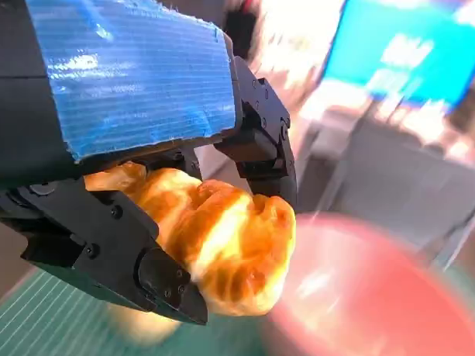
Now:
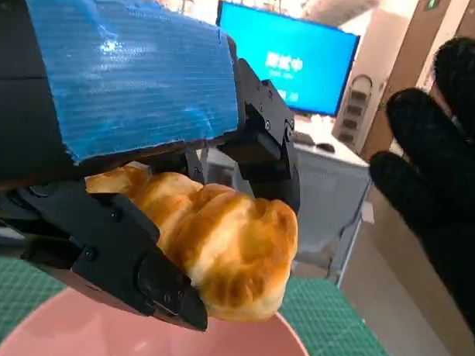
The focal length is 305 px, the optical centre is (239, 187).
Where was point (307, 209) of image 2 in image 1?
[412, 206]
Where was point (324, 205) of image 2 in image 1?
[431, 204]
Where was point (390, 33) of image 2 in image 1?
out of view
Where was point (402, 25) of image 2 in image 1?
out of view
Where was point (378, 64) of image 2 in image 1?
out of view
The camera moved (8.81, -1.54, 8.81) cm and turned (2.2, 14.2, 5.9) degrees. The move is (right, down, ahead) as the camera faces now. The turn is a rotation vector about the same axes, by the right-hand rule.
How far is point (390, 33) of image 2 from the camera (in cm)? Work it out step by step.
Same point in image 1: out of view, so can't triangulate
Depth ~ 404.6 cm
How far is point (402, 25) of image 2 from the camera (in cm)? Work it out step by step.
Same point in image 1: out of view, so can't triangulate
Depth ~ 402.3 cm
